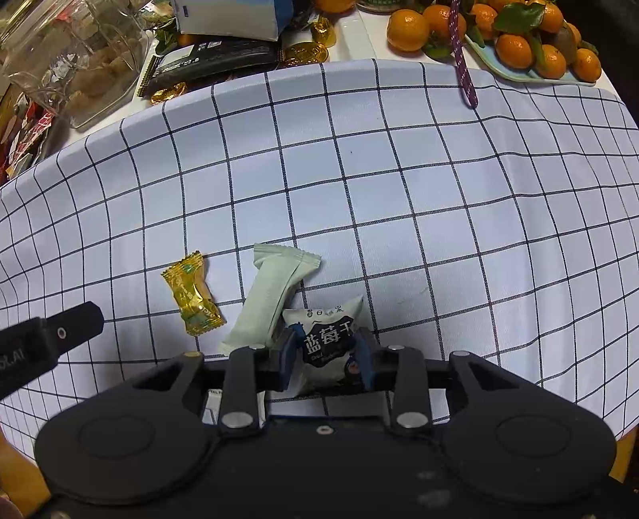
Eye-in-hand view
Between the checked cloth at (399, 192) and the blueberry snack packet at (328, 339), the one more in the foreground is the blueberry snack packet.
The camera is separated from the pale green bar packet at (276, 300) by 6.5 inches.
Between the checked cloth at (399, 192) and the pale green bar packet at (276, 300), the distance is 4.2 inches.
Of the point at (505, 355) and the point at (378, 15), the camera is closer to the point at (505, 355).
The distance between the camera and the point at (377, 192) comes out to 7.6 inches.
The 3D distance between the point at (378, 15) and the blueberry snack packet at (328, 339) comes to 12.0 inches.
